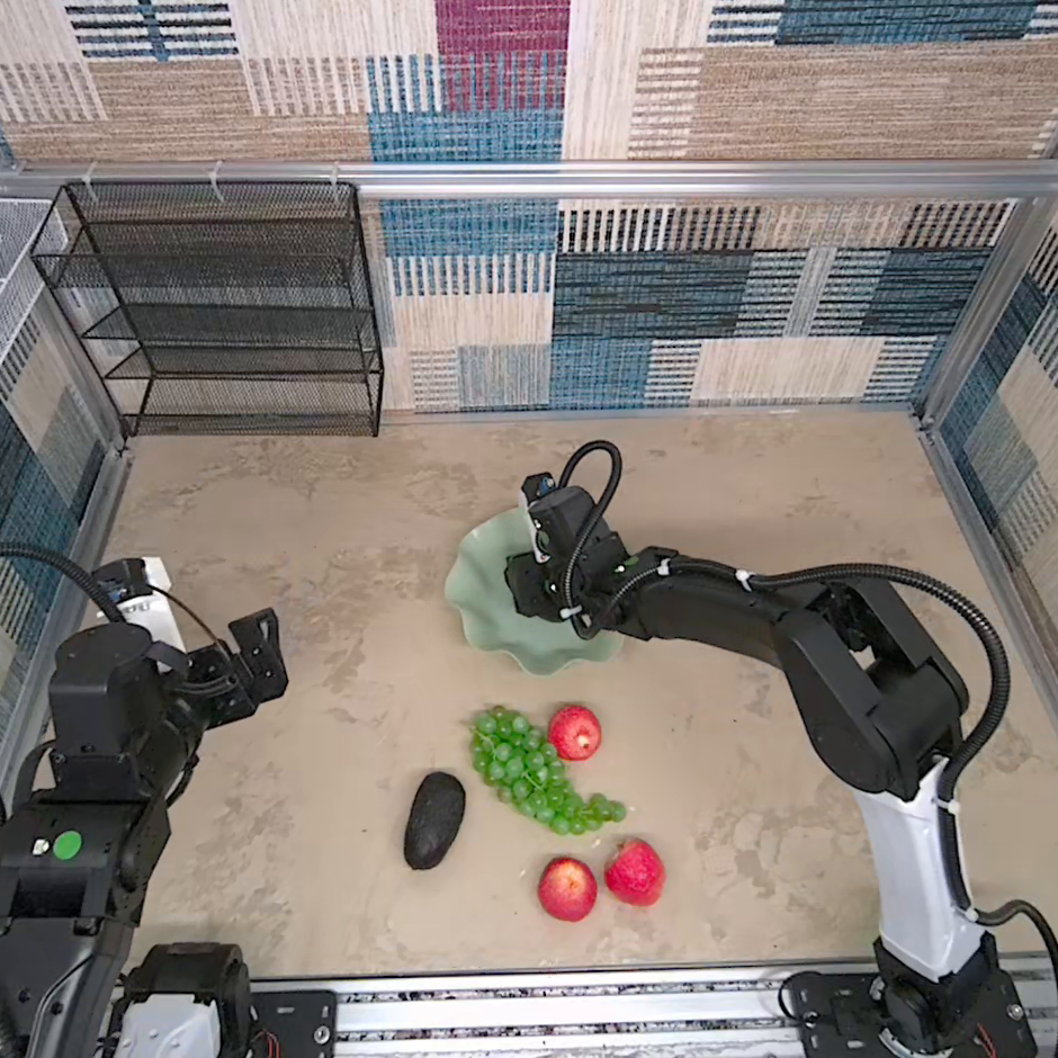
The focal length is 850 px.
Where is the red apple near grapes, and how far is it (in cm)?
(575, 732), 88.0 cm
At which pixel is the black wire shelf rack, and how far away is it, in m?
(203, 308), 1.122 m
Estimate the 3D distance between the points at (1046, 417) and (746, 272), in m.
0.40
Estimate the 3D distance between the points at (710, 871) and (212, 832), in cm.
50.2
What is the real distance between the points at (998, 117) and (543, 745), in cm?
84.7
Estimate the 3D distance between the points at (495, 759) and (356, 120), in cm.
69.2
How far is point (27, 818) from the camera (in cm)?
49.3
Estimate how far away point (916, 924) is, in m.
0.63
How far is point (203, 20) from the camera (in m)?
0.84
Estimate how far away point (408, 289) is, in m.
1.12
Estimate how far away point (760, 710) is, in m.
0.95
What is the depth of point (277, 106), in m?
0.91
